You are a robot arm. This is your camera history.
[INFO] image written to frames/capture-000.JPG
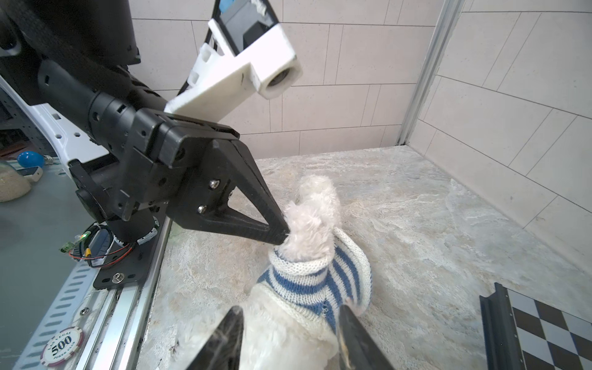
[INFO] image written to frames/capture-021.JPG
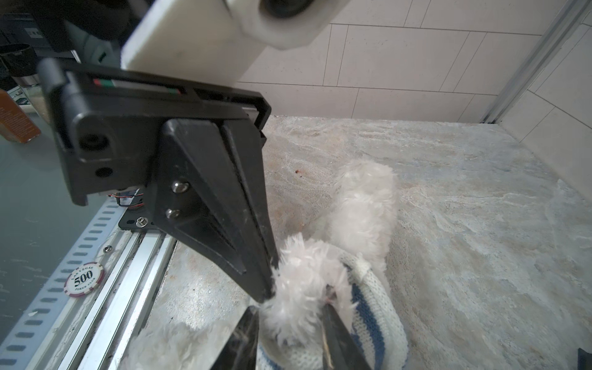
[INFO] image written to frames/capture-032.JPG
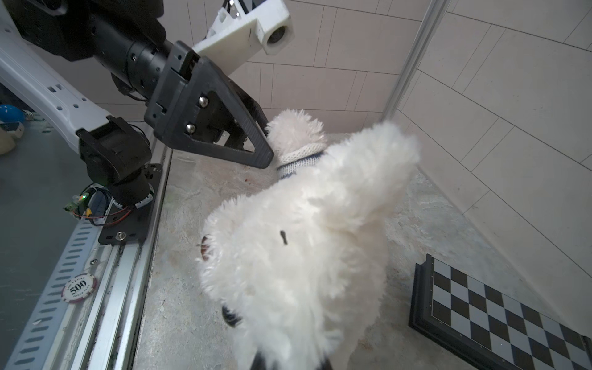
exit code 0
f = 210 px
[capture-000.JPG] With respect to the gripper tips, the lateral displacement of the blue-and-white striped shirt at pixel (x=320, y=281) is 3.0 centimetres to the right.
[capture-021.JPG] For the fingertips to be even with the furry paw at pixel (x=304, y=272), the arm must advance 0.6 centimetres.
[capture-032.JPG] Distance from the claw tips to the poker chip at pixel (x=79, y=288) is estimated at 38.2 centimetres.
